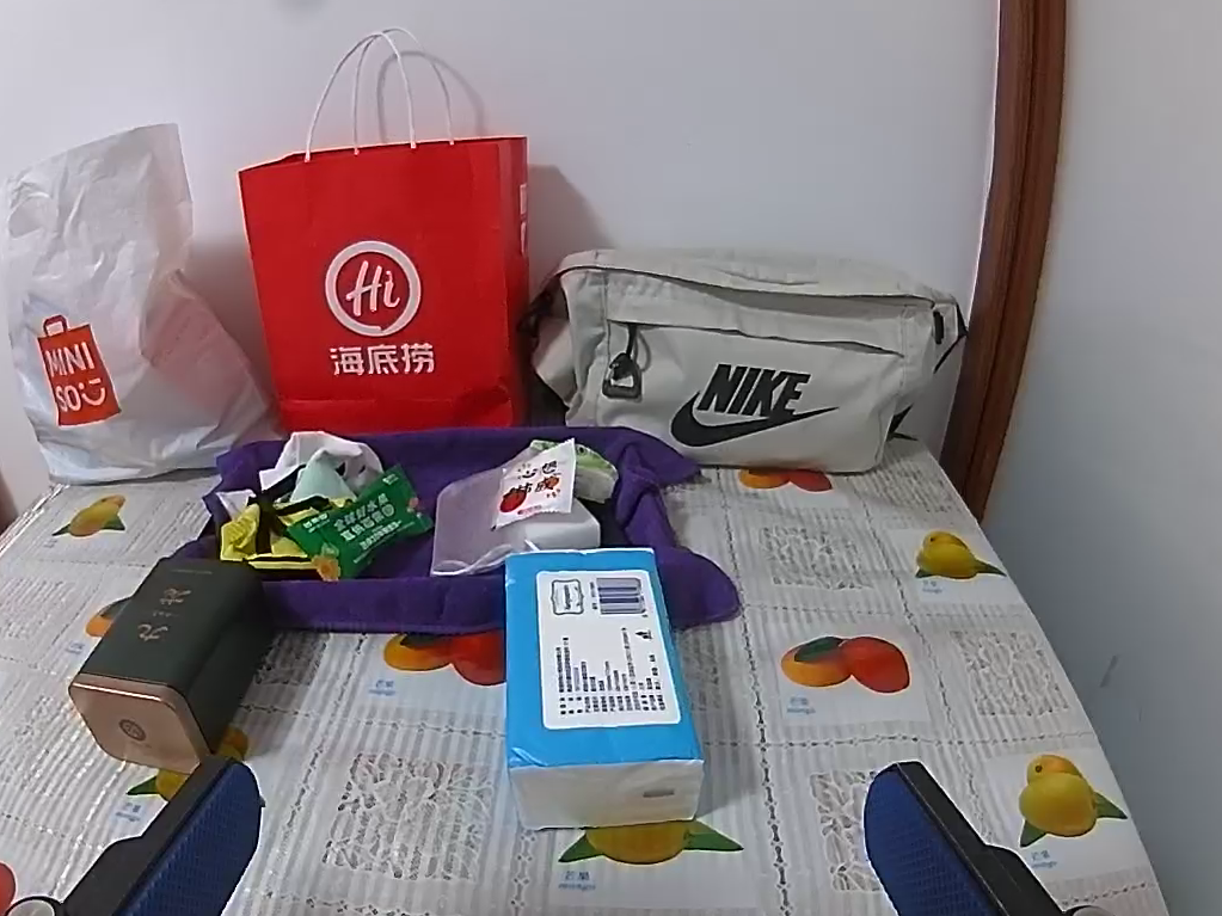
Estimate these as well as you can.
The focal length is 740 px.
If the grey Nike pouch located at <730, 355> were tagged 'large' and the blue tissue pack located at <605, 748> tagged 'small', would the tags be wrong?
no
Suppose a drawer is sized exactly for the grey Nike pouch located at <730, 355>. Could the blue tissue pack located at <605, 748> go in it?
yes
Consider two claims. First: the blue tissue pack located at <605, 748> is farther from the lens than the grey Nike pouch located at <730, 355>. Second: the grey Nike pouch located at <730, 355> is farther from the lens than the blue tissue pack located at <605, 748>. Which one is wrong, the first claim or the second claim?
the first claim
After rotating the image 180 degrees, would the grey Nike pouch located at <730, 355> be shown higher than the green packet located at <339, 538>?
no
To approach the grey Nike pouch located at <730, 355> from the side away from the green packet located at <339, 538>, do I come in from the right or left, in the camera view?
right
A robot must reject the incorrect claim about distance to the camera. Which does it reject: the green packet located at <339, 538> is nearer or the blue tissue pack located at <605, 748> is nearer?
the green packet is nearer
